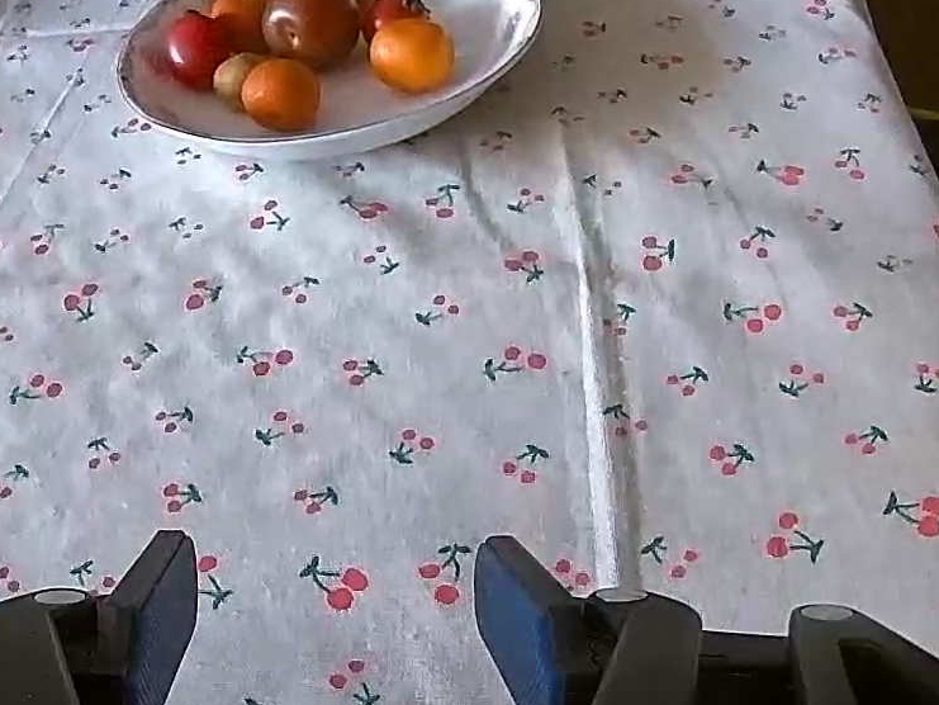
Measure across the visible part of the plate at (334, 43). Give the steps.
Real size ~ 17.9 cm
Endpoints: (118, 68), (539, 20)
Apparent size = sqrt((539 - 118)**2 + (68 - 20)**2) = 424 px
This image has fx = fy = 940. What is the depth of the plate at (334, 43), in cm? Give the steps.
Distance = focal length * real size / apparent size = 940 * 17.9 / 424 = 39.7 cm
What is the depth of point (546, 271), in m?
0.306
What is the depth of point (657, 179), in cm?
32.4
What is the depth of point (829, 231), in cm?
28.9
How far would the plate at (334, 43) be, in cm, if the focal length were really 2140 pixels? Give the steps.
Distance = focal length * real size / apparent size = 2140 * 17.9 / 424 = 90.3 cm
